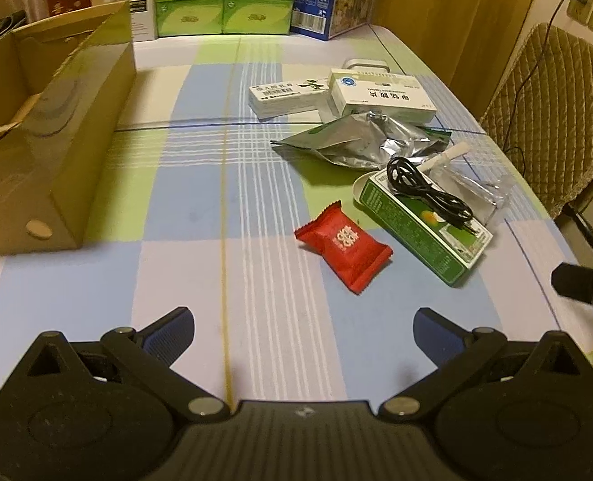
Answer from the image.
The surface at (x=56, y=119) lies at a distance from the surface at (x=114, y=169) of about 11.9 centimetres.
The surface at (x=415, y=89) lies at a distance from the surface at (x=203, y=72) of about 30.6 centimetres.
The surface at (x=394, y=184) lies at a distance from the surface at (x=373, y=394) of about 16.3 centimetres.
Of the surface at (x=56, y=119) and the surface at (x=203, y=72), the one nearer the lens is the surface at (x=56, y=119).
The distance between the camera and the surface at (x=114, y=169) comes out to 30.2 centimetres.
Between the surface at (x=250, y=178) and the surface at (x=394, y=184), the object deeper in the scene is the surface at (x=250, y=178).
From the lens, the surface at (x=373, y=394) is about 20.2 centimetres away.
